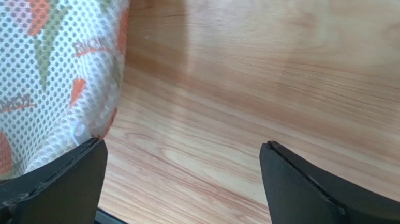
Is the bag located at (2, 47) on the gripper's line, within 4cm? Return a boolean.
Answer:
False
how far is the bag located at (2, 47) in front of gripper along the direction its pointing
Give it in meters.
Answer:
About 0.037m.
